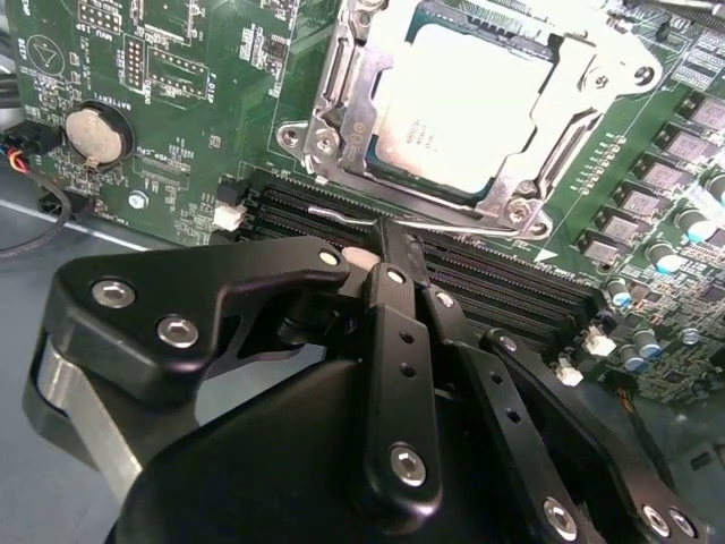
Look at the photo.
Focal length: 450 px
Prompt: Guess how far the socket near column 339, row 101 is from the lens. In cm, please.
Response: 14.0 cm

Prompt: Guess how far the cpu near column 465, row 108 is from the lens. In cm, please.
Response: 13.5 cm

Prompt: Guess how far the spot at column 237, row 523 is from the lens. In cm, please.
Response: 5.3 cm

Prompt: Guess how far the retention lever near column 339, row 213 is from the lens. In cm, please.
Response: 16.8 cm

